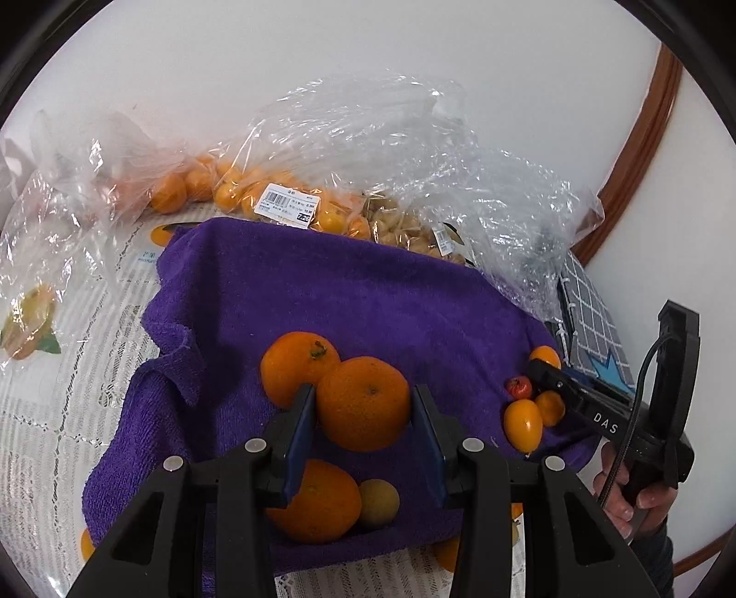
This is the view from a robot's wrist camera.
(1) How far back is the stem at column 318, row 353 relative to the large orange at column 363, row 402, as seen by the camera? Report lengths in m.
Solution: Measured from the camera, the stem at column 318, row 353 sits behind the large orange at column 363, row 402 by 0.03 m.
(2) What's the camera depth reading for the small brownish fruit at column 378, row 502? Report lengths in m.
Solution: The small brownish fruit at column 378, row 502 has a depth from the camera of 0.11 m.
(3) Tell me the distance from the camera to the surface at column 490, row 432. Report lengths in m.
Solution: The surface at column 490, row 432 sits 0.18 m from the camera.
